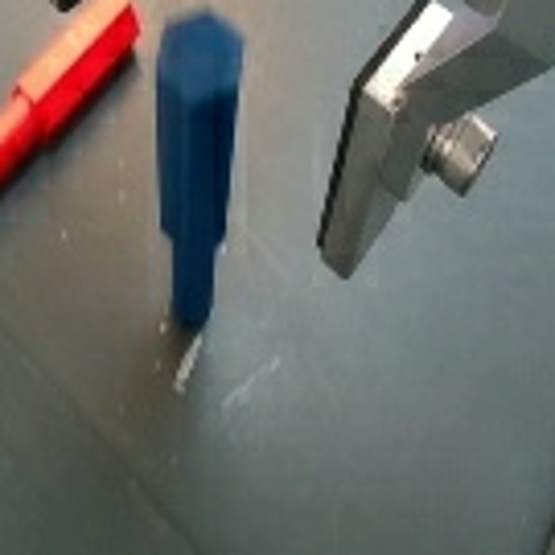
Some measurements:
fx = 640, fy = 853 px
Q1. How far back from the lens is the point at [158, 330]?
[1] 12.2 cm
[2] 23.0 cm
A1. [2]

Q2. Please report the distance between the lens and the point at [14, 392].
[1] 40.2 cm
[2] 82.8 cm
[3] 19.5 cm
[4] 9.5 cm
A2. [3]

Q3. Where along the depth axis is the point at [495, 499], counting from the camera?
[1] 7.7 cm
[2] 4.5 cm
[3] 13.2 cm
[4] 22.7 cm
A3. [4]

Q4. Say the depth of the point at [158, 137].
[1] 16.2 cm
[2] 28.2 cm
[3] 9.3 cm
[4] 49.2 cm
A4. [1]

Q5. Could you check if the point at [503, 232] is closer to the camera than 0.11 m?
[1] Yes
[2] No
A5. [2]

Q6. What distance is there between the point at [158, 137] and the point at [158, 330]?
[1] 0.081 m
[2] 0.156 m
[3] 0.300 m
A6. [1]

